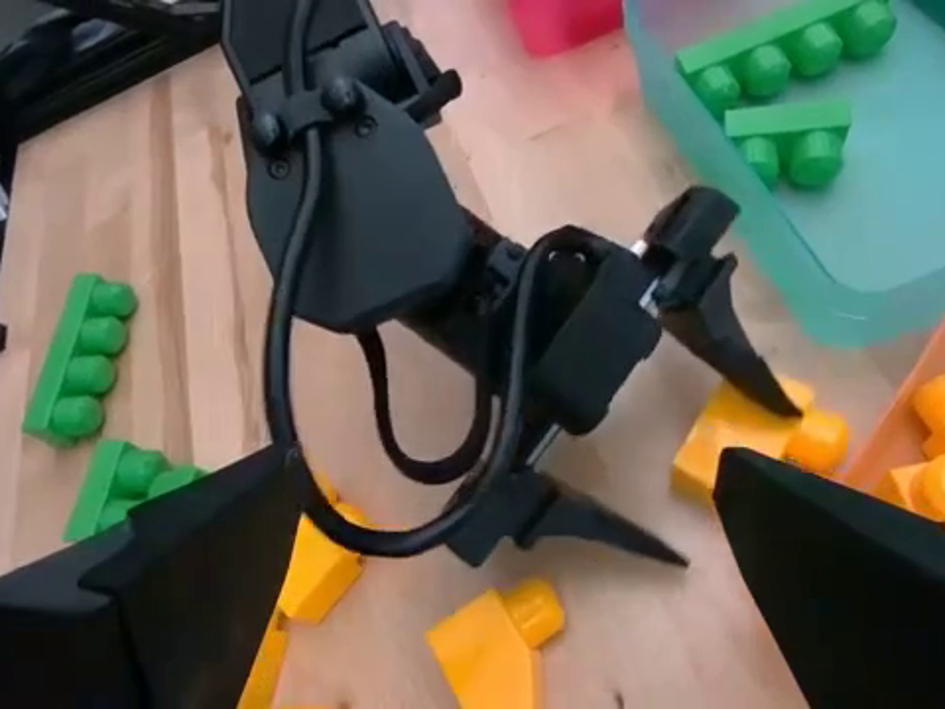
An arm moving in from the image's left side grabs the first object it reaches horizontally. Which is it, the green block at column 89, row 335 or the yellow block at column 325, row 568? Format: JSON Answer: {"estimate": "the green block"}
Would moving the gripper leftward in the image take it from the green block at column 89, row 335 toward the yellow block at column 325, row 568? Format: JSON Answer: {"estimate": "no"}
